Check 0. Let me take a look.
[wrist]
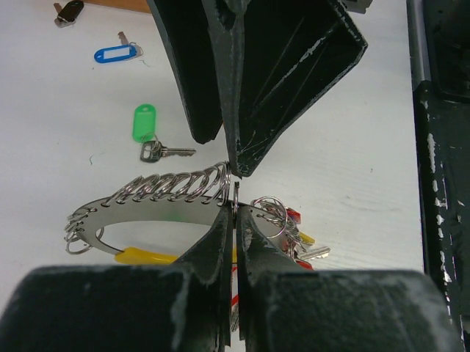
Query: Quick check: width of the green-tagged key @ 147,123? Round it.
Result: Roughly 2 cm
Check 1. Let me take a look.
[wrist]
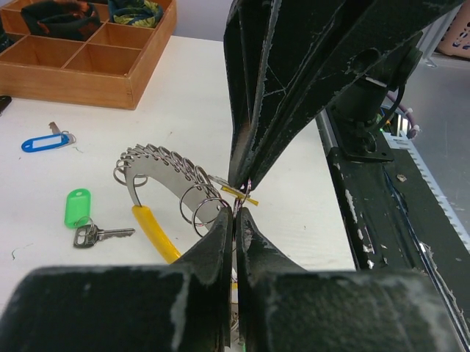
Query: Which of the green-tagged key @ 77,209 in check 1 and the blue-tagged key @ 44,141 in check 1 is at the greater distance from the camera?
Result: The blue-tagged key
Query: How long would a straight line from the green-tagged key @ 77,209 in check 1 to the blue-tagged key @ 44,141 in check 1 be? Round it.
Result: Roughly 12 cm
